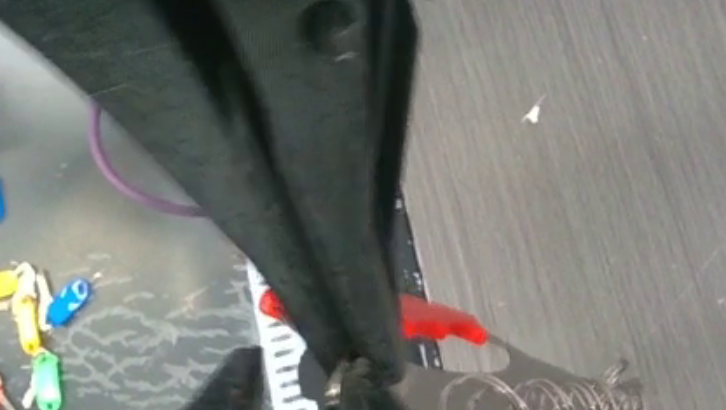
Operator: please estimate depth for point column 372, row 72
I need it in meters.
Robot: The camera is 0.112 meters from point column 372, row 72.
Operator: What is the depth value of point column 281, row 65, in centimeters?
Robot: Somewhere near 10.6 centimeters.
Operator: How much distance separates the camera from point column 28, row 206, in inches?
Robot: About 25.5 inches from the camera.
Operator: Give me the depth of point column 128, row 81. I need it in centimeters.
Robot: Close to 10.4 centimeters.
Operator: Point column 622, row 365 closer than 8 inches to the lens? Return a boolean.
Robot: False
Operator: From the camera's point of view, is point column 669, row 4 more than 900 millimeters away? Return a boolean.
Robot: False
